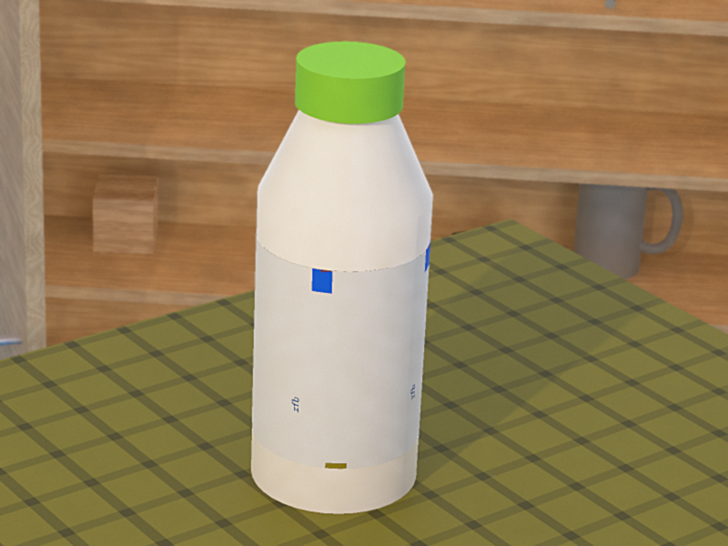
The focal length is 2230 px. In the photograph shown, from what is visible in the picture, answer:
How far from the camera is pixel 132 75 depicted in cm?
216.3

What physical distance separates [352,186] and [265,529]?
0.104m

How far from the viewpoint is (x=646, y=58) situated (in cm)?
212.9

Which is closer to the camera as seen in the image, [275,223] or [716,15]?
[275,223]

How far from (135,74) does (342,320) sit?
5.153 feet

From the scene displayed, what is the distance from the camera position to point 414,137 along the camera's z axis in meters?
2.063

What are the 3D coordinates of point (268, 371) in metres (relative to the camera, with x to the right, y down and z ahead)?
(-0.027, 0.028, 0.638)

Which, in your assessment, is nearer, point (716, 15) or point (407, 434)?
point (407, 434)

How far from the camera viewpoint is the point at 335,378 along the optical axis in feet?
2.061

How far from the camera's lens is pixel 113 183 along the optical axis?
2.163 metres

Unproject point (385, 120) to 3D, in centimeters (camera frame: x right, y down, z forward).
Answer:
(0.6, -4.2, 61.3)

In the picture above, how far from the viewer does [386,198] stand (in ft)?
2.006

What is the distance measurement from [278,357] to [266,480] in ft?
0.139

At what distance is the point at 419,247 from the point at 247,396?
11.0 centimetres

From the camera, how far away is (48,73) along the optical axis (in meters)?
2.167

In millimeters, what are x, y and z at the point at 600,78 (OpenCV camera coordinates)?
(226, -186, 2140)

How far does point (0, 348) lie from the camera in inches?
72.03

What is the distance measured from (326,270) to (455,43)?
153.7cm

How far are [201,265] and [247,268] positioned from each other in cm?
4.5

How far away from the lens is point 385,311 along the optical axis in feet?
2.044
